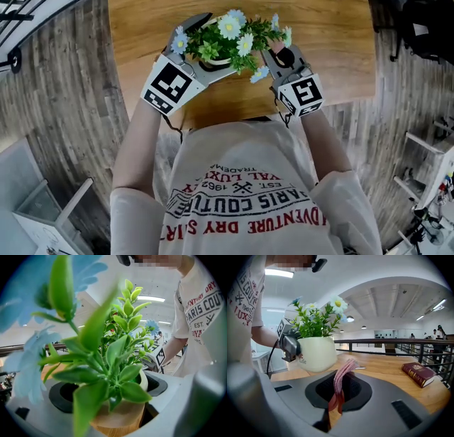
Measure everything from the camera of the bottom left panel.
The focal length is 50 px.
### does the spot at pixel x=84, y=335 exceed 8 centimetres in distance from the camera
No.

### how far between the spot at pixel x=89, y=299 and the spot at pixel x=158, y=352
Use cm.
164.8 centimetres.

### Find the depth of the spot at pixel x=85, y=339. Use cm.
6.0 centimetres.

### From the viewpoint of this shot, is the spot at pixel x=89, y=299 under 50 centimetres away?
No.

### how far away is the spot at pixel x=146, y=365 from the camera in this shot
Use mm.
158 millimetres.

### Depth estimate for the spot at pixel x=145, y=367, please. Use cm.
15.0 centimetres.

